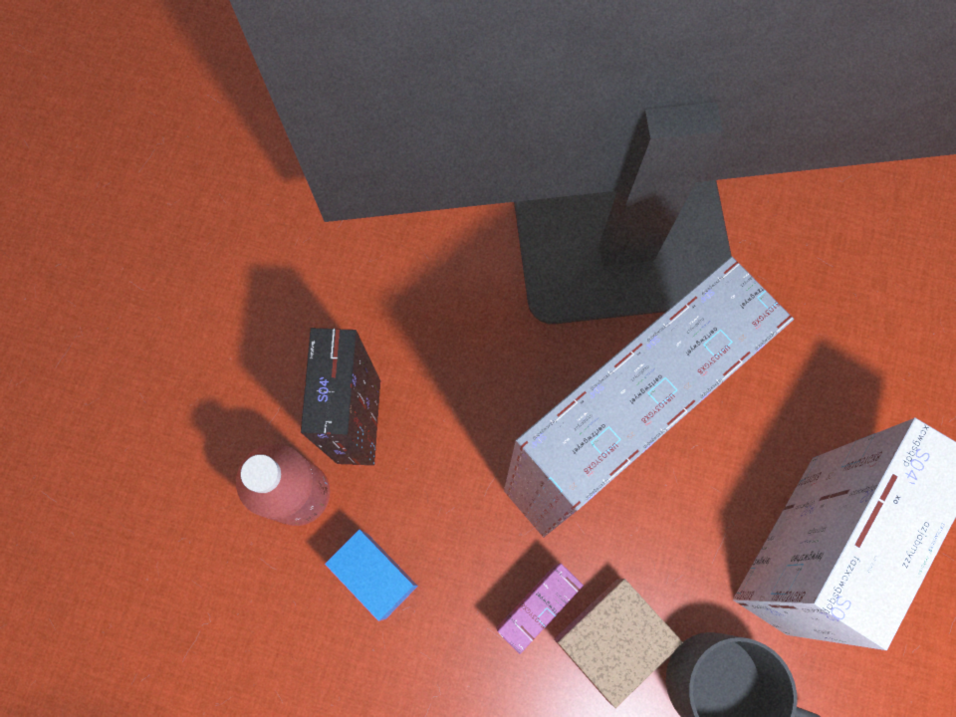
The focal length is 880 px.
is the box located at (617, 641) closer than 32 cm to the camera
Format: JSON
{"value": false}
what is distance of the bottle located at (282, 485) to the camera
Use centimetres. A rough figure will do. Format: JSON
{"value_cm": 74}
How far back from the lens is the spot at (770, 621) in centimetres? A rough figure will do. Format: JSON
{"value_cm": 82}
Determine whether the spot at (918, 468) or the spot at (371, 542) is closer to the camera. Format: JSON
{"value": "spot at (918, 468)"}
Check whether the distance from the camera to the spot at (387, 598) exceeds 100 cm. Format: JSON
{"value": false}
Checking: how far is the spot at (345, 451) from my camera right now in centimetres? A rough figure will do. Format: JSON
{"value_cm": 79}
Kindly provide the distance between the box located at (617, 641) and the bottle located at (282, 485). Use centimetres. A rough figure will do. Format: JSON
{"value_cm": 33}
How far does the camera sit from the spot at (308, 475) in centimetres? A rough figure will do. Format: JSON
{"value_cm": 77}
